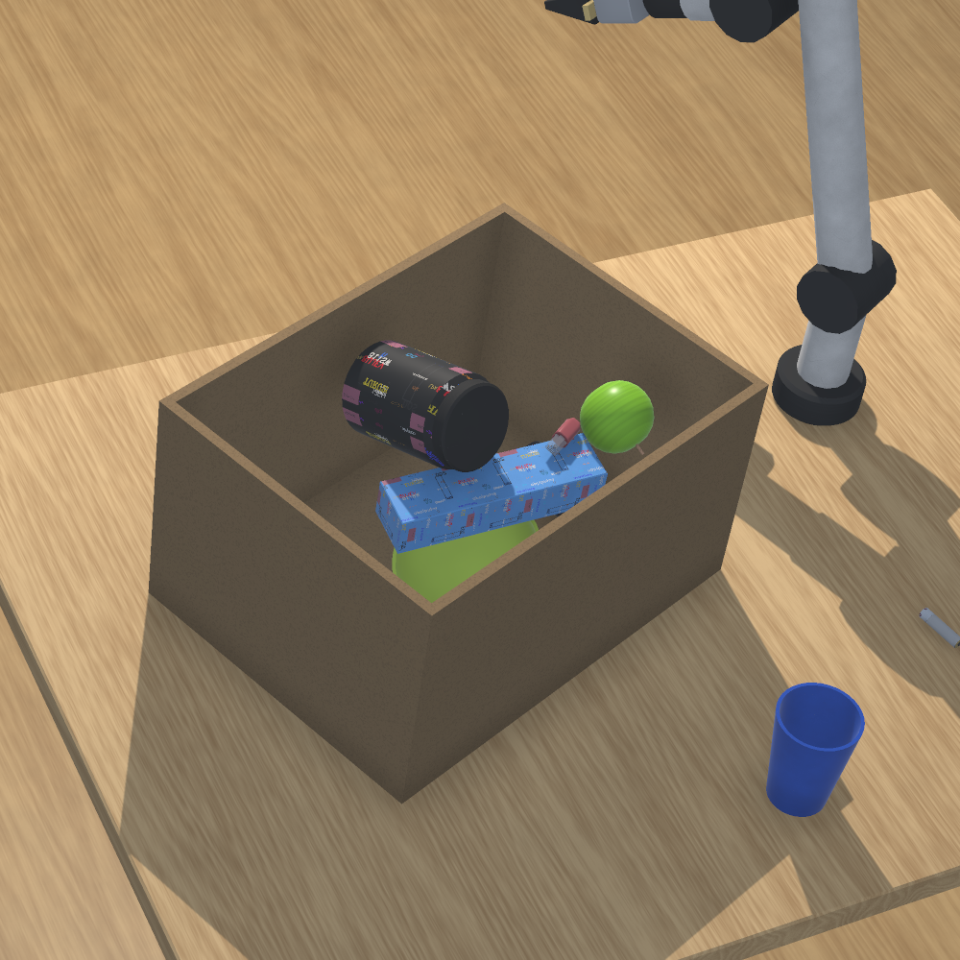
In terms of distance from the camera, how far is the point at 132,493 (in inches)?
95.29

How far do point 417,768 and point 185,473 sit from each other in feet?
0.972

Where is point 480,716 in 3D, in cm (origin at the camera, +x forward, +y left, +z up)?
(222.9, 0.0, -18.9)

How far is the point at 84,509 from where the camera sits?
2.400m

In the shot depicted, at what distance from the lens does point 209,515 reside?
2.213 metres

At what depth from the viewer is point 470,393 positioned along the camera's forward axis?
7.373ft

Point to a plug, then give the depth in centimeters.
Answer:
[564, 436], 231.5 centimeters

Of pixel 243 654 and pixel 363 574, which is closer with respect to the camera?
pixel 363 574

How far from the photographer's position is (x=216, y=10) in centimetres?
431.9

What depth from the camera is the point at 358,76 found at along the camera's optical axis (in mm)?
4241

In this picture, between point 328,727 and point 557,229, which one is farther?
point 557,229

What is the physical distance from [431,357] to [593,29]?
2.205 metres

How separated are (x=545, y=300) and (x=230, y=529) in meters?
0.392

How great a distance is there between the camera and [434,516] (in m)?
2.259

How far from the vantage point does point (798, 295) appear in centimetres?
251.7

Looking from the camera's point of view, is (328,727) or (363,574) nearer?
(363,574)

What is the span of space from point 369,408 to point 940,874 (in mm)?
596

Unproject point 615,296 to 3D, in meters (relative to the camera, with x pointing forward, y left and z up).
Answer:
(2.358, -0.115, 0.156)

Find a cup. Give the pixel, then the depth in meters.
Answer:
[810,746], 2.178 meters
